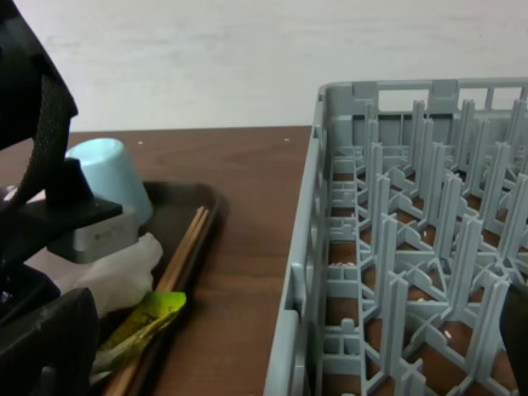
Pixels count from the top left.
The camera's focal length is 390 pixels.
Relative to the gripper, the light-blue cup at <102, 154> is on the left.
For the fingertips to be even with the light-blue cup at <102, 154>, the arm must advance 27 cm.
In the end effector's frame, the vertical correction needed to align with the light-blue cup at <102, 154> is 6 cm down.
